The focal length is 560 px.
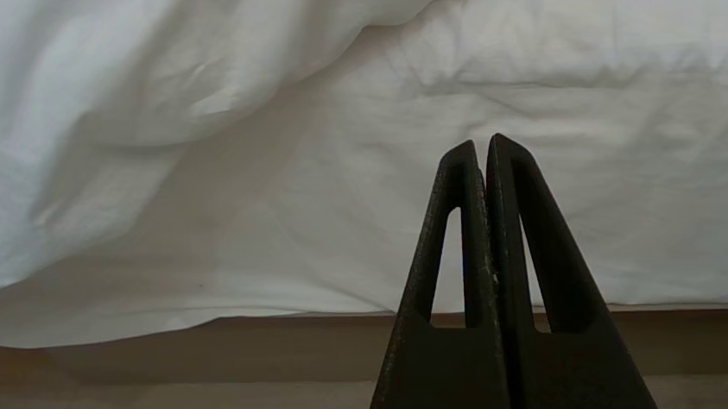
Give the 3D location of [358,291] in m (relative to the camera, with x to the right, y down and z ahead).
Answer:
(-0.003, 0.073, 0.481)

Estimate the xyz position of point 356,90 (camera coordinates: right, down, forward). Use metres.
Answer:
(-0.004, -0.074, 0.362)

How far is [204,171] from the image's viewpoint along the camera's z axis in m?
0.43

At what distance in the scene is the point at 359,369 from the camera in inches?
29.26

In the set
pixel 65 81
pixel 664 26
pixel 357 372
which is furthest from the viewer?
pixel 357 372

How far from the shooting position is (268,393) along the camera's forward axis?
779mm

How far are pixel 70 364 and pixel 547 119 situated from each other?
740mm

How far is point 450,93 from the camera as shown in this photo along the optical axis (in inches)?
14.24

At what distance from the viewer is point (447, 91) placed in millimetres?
362

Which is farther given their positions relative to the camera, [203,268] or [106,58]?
[203,268]

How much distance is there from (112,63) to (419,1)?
0.17 meters

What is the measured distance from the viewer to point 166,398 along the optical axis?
801mm

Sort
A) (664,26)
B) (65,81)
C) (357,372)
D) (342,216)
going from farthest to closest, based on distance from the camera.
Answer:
1. (357,372)
2. (342,216)
3. (664,26)
4. (65,81)

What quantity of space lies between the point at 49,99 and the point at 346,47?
0.15m

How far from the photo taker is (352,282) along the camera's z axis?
0.48m

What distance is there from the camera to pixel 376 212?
41.7 centimetres

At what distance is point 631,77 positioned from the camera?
0.34m

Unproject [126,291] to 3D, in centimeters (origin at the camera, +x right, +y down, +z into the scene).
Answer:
(-19.9, 7.3, 50.6)

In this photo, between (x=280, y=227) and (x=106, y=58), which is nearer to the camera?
(x=106, y=58)

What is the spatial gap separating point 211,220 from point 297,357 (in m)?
0.32

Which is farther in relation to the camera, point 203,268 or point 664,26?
point 203,268

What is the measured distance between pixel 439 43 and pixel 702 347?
0.57 m

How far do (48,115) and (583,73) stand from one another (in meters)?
0.29
